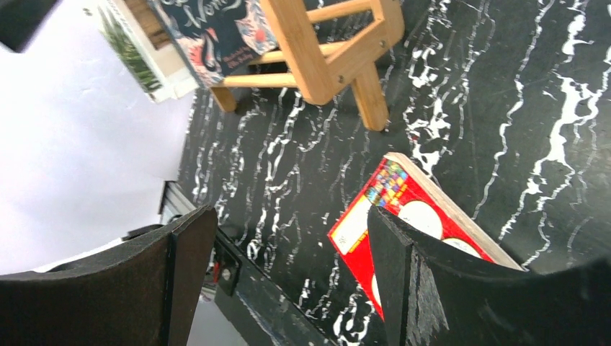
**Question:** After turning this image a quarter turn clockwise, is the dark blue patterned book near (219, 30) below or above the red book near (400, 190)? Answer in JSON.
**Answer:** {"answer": "above"}

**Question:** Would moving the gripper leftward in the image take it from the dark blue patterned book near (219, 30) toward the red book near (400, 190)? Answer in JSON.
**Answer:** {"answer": "no"}

